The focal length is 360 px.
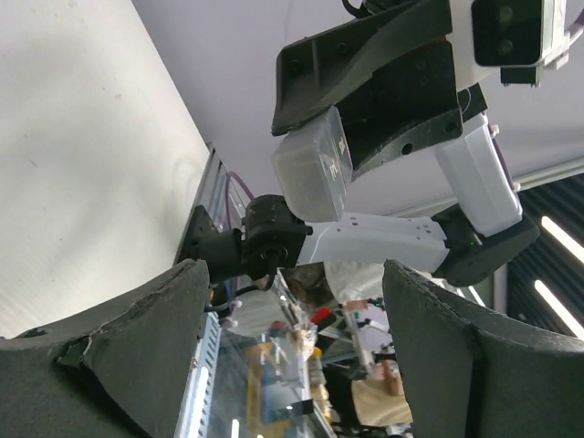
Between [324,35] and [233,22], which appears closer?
[324,35]

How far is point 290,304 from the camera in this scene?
90.6 centimetres

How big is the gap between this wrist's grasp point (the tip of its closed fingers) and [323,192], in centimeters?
3.4

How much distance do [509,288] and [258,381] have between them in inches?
162.82

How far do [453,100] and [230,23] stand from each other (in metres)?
0.474

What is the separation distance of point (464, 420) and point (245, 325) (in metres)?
0.520

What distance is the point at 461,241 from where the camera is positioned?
1.507ft

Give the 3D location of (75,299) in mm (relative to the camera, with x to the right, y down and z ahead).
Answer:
(-155, 55, 253)

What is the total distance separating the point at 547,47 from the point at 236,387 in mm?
467

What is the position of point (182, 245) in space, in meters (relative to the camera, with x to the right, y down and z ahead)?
(-0.136, 0.028, 0.440)

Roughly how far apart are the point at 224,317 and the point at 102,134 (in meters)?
0.280

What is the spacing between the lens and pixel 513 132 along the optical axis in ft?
2.268

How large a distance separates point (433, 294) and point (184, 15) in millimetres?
621

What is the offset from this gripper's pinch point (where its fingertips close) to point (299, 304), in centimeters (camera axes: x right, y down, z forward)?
(2.0, 20.3, 82.0)

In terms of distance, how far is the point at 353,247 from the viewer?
0.438 metres

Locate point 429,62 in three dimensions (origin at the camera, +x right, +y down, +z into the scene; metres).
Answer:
(0.085, -0.099, 0.220)

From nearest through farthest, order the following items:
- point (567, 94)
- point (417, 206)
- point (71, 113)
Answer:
1. point (71, 113)
2. point (567, 94)
3. point (417, 206)

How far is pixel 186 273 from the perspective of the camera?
0.124 m

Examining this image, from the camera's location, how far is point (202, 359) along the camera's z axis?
0.405m

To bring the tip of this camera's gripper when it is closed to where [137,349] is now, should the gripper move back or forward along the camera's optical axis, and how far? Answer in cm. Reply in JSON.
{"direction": "back", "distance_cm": 6.3}

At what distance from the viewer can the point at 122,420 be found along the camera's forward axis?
8.1 cm

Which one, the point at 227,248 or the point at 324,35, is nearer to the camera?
the point at 324,35

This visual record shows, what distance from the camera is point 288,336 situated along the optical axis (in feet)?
2.652

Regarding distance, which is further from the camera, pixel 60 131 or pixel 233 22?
pixel 233 22

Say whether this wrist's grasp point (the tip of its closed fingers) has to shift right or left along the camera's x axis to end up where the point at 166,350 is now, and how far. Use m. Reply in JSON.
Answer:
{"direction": "left", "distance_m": 0.037}

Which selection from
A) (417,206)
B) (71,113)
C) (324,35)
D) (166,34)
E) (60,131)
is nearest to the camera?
(324,35)

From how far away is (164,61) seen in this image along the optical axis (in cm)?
60.1
